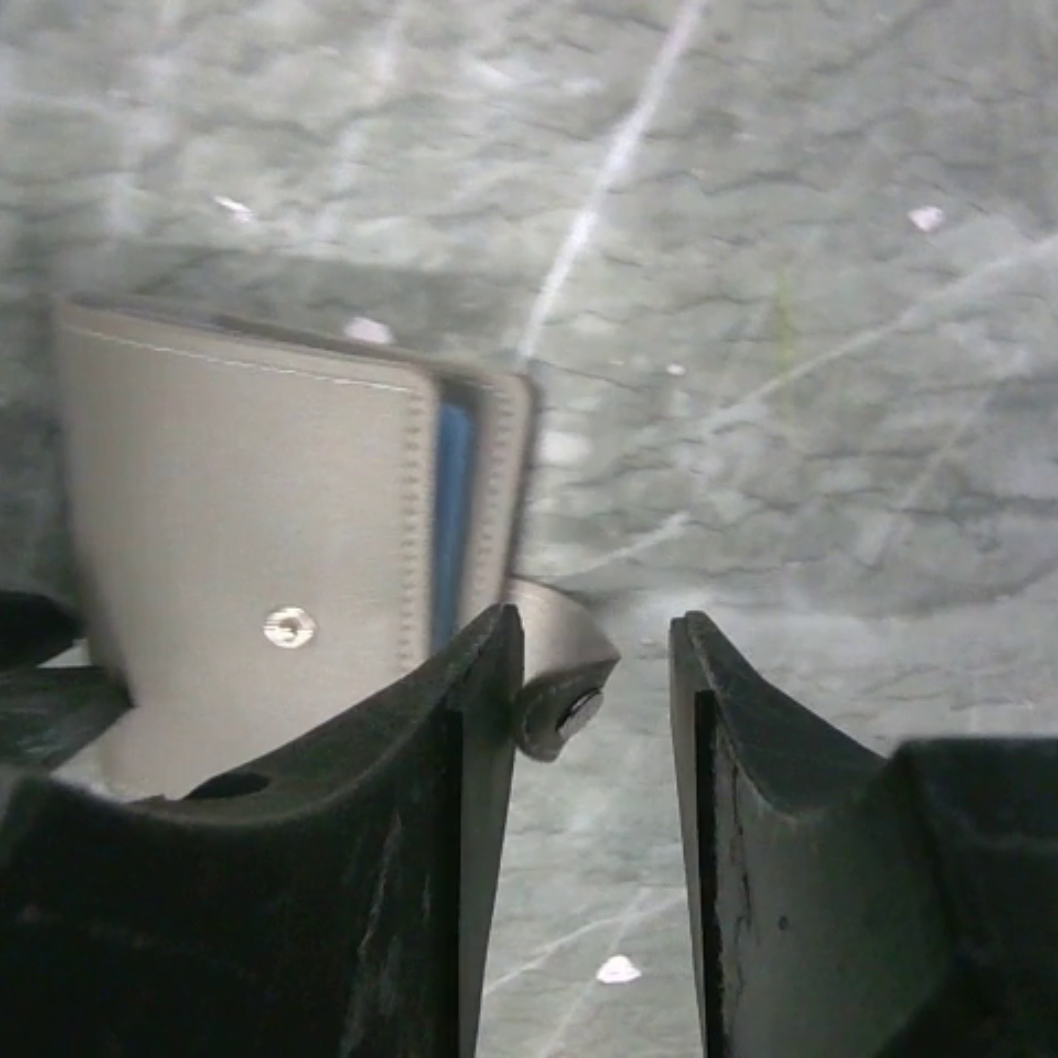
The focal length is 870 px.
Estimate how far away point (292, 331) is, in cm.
15.3
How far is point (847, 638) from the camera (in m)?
0.172
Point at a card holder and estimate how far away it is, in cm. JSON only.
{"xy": [296, 497], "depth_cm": 14.9}
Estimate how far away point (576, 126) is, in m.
0.140
